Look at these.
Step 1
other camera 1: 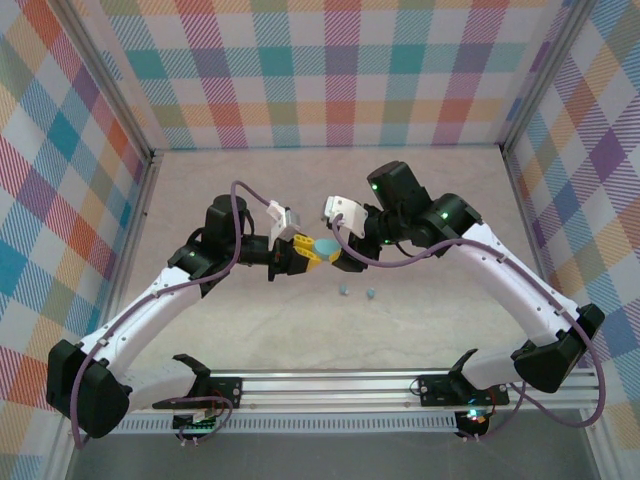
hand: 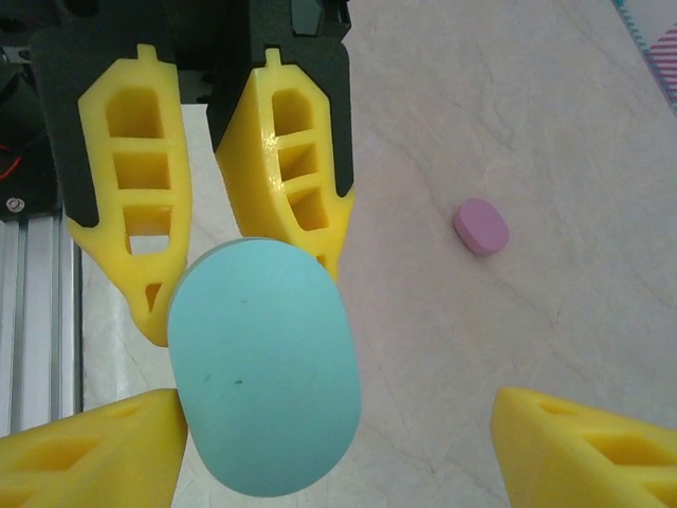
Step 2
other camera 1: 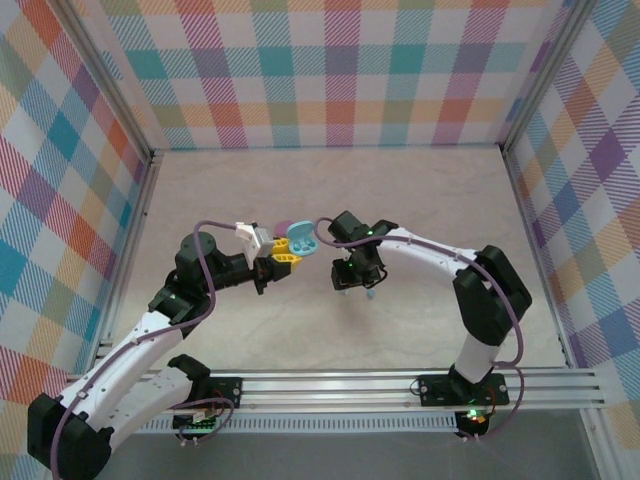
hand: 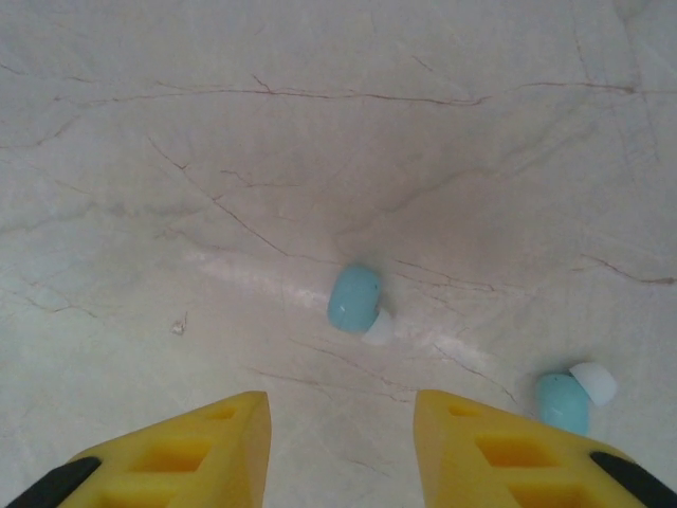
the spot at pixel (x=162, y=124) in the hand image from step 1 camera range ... 3.5 in.
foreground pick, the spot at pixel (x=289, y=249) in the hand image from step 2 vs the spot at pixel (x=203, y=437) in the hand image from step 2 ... The spot at pixel (x=203, y=437) in the hand image from step 2.
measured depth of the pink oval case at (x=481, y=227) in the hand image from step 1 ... 16.3 in.
